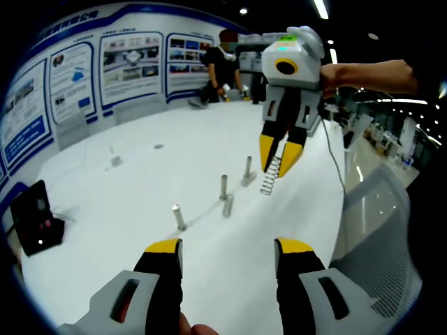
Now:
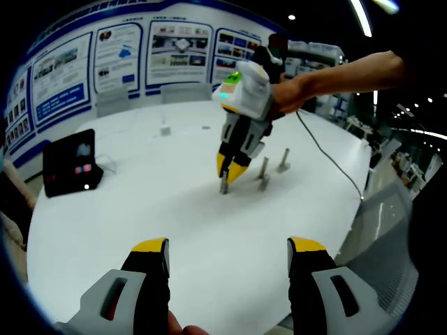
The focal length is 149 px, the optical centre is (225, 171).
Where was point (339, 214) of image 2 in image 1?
[323, 218]
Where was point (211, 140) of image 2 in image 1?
[166, 161]
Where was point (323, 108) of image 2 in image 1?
hidden
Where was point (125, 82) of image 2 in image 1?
[81, 106]
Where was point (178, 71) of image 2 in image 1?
[132, 85]
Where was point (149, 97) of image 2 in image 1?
[107, 118]
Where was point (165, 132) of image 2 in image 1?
[116, 161]
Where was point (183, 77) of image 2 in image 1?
[138, 91]
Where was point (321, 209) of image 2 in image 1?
[301, 219]
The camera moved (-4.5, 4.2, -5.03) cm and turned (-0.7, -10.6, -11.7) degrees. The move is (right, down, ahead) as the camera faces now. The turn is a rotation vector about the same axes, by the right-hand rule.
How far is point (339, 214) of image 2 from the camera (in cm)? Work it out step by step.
Match in image 1: (323, 218)
Lens distortion: too large to triangulate
Estimated depth ≈ 27.5 cm
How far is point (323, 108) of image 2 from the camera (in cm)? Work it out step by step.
Match in image 1: hidden, so can't triangulate
Estimated depth ≈ 187.8 cm
